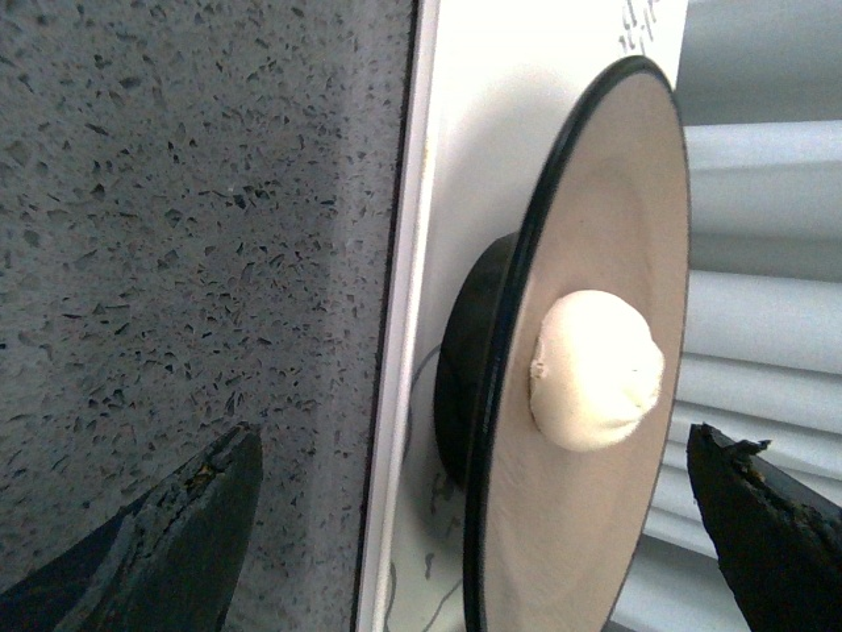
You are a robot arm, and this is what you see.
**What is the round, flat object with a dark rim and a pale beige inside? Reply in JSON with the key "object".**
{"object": "plate"}

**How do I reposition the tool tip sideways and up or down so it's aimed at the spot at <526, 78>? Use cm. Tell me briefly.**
Correction is 3.3 centimetres right and 5.0 centimetres up.

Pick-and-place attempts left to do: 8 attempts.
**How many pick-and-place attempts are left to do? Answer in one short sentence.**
There are 8 attempts left to do.

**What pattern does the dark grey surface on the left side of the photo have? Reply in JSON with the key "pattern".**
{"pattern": "speckled"}

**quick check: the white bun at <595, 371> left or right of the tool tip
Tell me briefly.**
I'd say right.

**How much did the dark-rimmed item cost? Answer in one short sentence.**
The photo can't show how much it cost.

